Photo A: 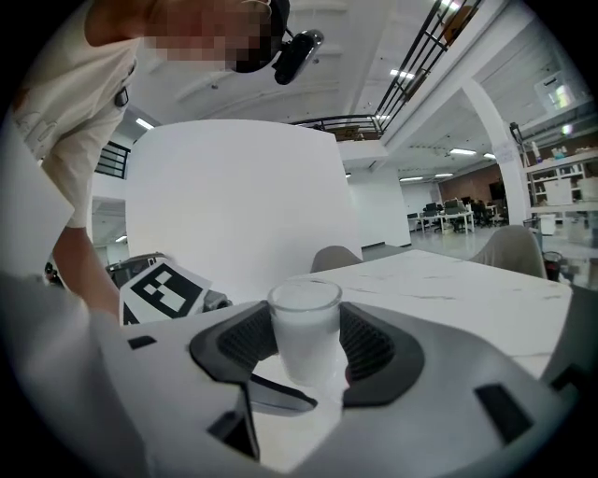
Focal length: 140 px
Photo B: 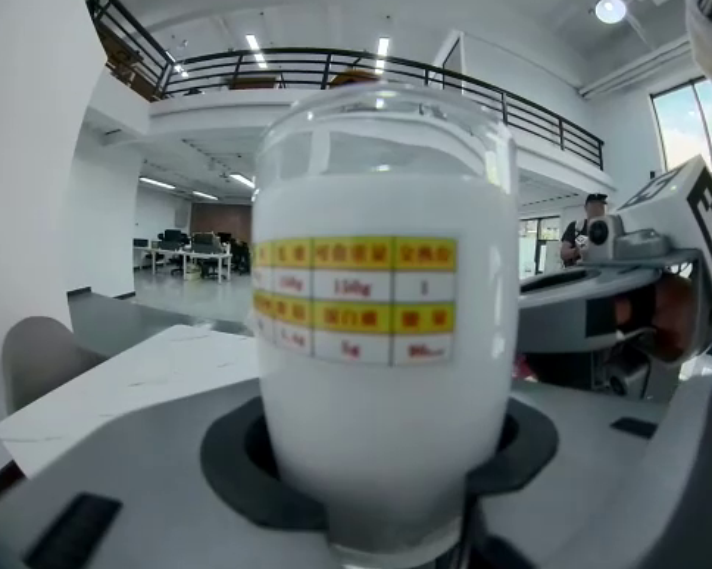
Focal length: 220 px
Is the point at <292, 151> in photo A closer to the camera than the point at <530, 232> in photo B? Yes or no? yes
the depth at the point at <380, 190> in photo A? 13.6 feet
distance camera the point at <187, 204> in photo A 4.4 feet
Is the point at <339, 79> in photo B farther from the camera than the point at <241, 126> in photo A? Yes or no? yes
